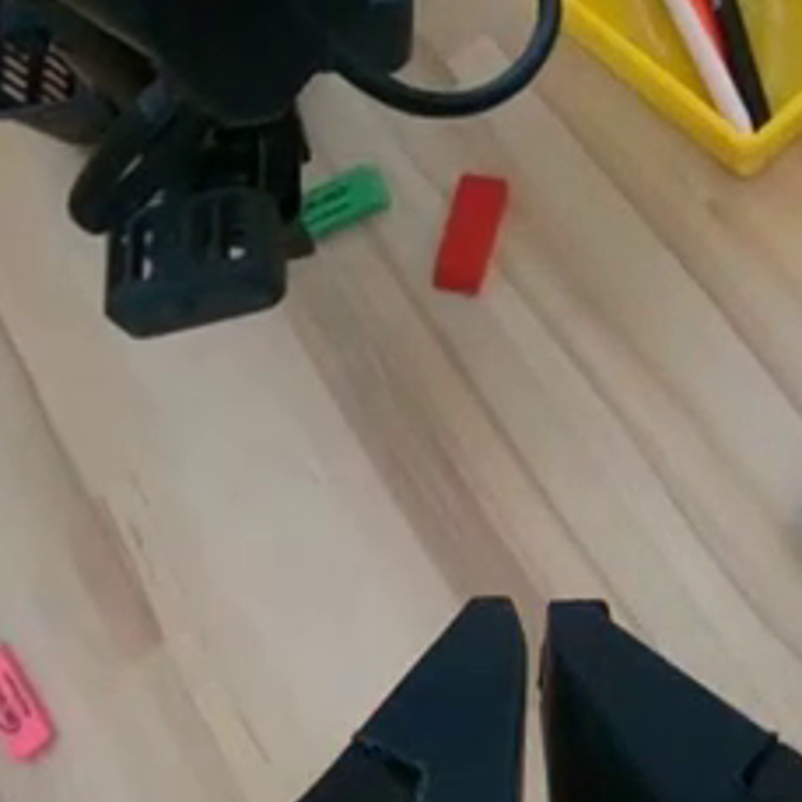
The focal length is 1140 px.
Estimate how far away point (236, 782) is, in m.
0.440
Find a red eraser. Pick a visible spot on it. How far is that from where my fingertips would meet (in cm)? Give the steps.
Where the fingertips would meet: at (541, 642), depth ≈ 10.9 cm
Red eraser: at (478, 208), depth ≈ 47.0 cm
Forward = object depth - fingertip depth = 47.0 - 10.9 = 36.1 cm
Right of the fingertips ≈ 0.9 cm
Down from the fingertips ≈ -11.8 cm
Straight-line distance = √(forward² + right² + down²) = √(36.1² + 0.9² + (-11.8)²) = 38.0 cm
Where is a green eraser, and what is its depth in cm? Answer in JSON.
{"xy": [344, 197], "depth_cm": 48.7}
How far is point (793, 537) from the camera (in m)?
0.409
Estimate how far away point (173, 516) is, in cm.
47.6
